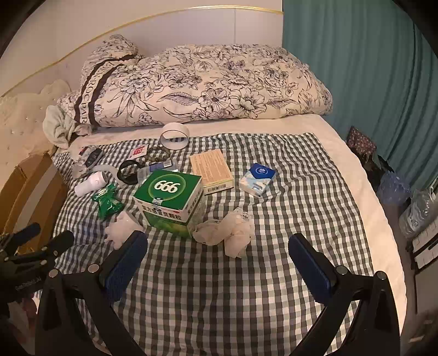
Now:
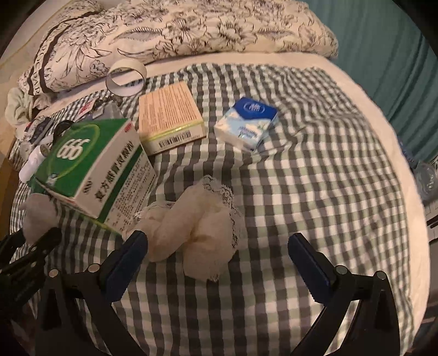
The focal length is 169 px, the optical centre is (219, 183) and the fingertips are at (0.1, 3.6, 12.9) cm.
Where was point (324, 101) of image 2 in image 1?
[309, 160]
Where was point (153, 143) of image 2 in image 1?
[204, 189]
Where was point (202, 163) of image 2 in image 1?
[233, 202]
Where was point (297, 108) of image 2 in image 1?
[288, 169]
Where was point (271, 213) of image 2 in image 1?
[268, 229]
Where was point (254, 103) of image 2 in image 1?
[262, 167]
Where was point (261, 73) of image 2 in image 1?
[267, 143]
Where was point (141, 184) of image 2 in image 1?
[200, 210]
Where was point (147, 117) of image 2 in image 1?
[199, 172]
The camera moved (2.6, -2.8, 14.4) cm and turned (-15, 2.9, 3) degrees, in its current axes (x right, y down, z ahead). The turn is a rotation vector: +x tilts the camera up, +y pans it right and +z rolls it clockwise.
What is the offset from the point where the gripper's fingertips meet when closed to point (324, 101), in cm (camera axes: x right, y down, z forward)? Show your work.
In image 1: (309, 160)
Lens distortion: too large to triangulate
Depth ≈ 22.2 cm
Right of the camera ≈ 18.0 cm
Down from the camera ≈ -14.1 cm
Offset = (right, down, depth) − fingertips = (18.0, -14.1, 22.2) − (0.1, 3.6, 12.9) = (17.9, -17.7, 9.3) cm
Would the fingertips close on that exact spot? no
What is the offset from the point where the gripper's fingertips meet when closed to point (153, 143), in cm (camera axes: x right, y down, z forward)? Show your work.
In image 1: (204, 189)
Lens distortion: too large to triangulate
Depth ≈ 16.9 cm
Right of the camera ≈ -7.1 cm
Down from the camera ≈ -4.3 cm
Offset = (right, down, depth) − fingertips = (-7.1, -4.3, 16.9) − (0.1, 3.6, 12.9) = (-7.2, -7.9, 4.0) cm
Would the fingertips close on that exact spot? no
